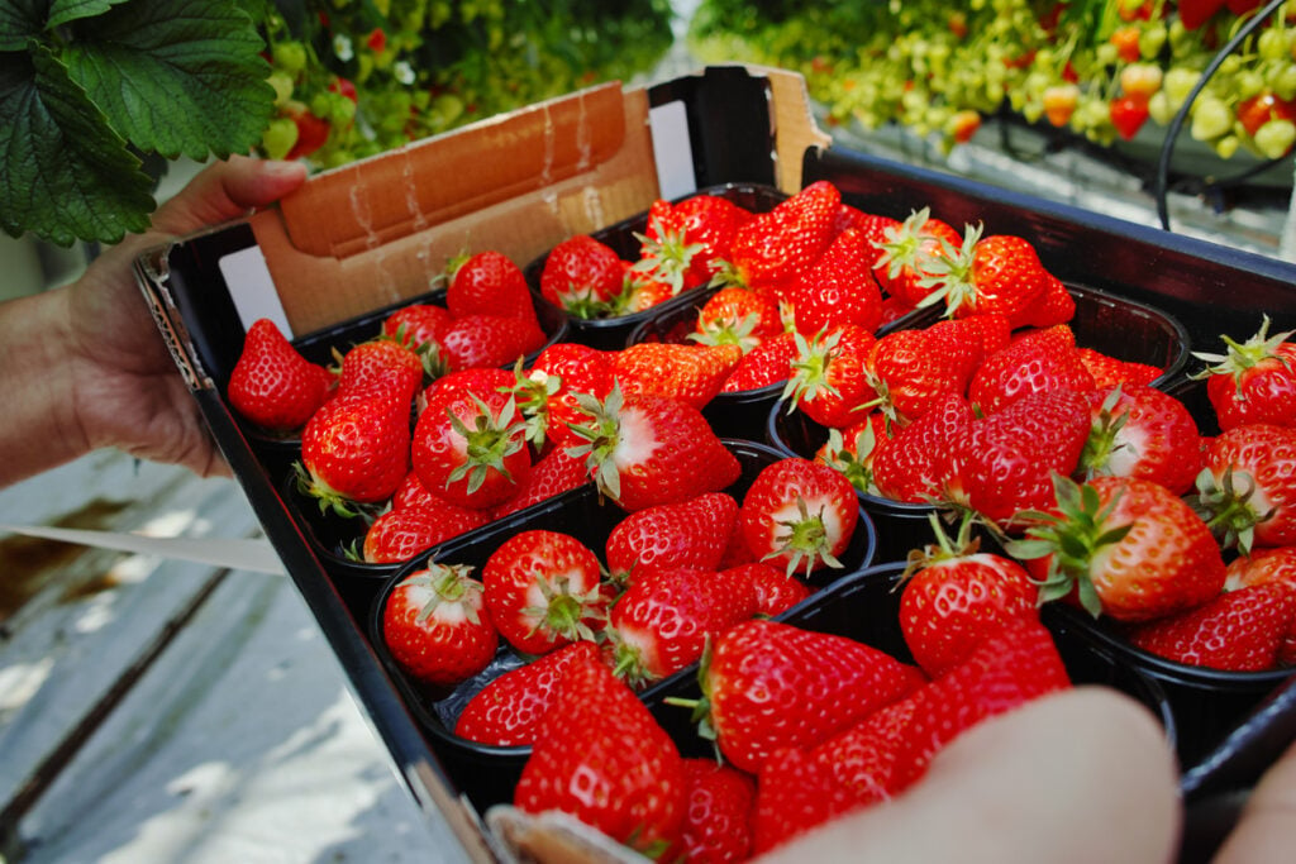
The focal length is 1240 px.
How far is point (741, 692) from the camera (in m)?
0.26
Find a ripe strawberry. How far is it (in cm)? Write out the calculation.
Location: (792, 688)
Opposite edges: (699, 706), (916, 669)
Span in the image = √((916 − 699)² + (706 − 669)²) = 220 px
Physical span ≈ 4.7 cm
Depth = focal length × physical span / span in the image = 1240 × 4.7 / 220 = 26.5 cm
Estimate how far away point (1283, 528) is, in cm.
30.4
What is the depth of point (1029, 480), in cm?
29.5
